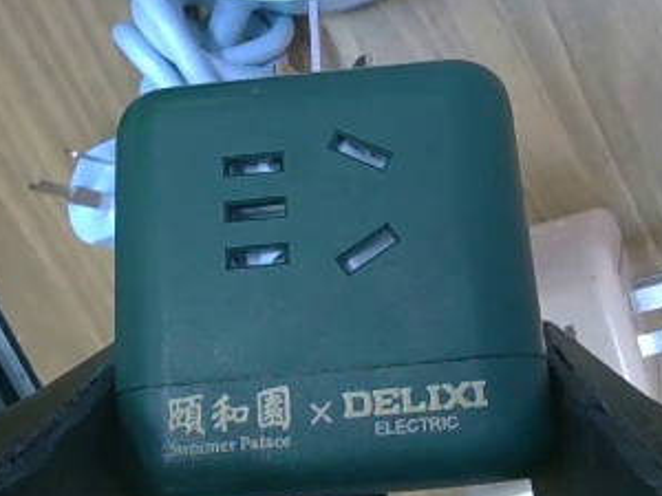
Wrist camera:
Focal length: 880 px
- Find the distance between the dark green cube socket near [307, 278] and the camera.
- 4.5 in
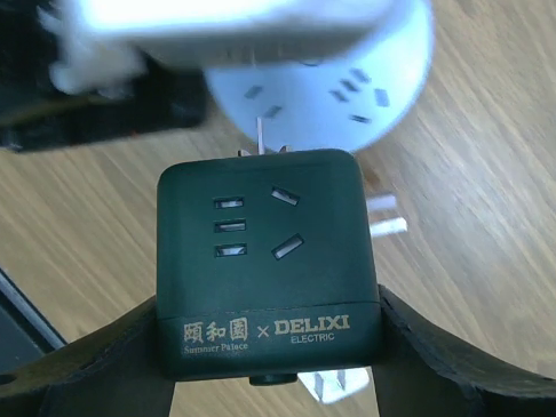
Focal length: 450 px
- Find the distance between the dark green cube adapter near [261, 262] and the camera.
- 4.4 in
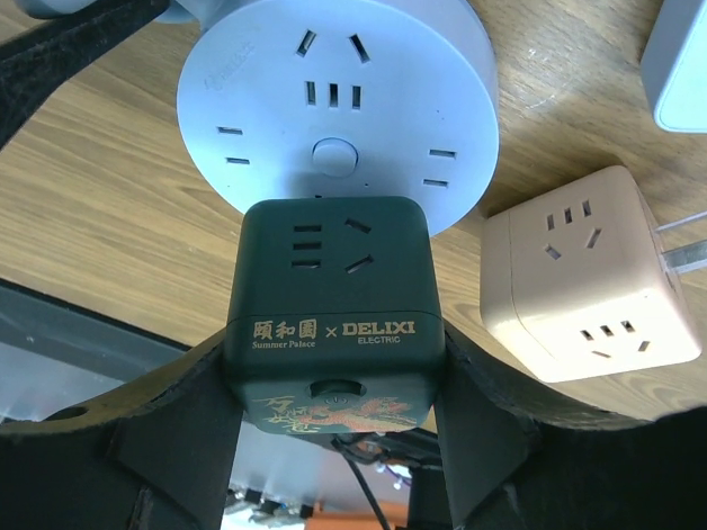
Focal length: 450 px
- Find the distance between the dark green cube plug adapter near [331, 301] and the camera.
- 4.4 in
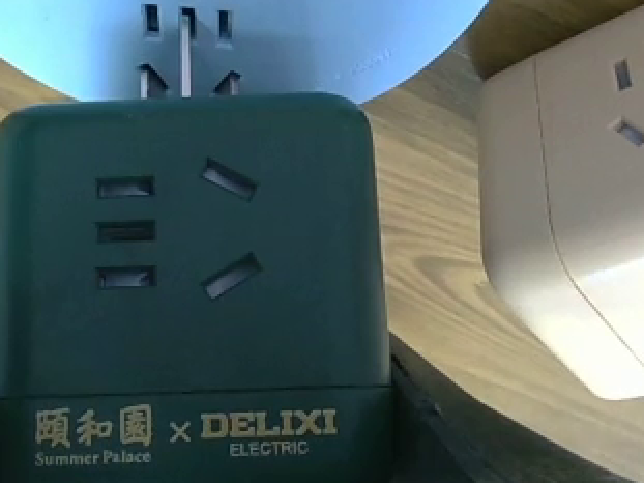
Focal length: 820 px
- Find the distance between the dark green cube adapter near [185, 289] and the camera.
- 4.4 in
